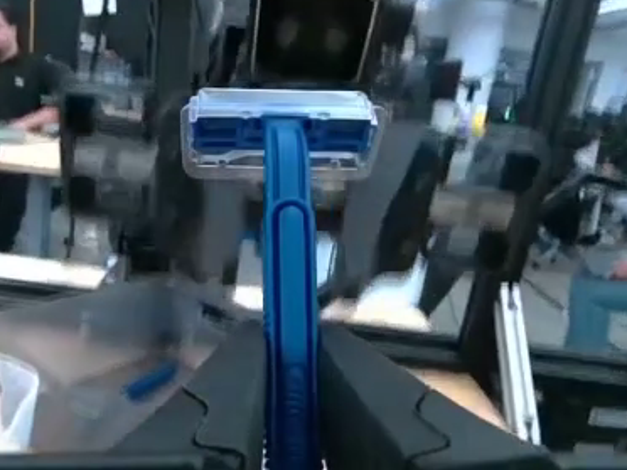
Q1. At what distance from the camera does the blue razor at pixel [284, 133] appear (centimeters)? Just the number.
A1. 11.5

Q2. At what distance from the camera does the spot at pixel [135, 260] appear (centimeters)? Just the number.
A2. 54.0

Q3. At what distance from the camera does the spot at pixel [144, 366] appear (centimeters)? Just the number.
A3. 49.1

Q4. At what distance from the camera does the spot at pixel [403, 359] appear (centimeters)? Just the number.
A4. 60.1

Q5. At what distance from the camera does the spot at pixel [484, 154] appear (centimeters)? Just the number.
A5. 22.4

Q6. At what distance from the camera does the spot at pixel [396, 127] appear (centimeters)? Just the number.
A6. 19.5

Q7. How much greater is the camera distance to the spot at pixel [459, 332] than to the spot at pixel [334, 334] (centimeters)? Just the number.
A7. 52.3

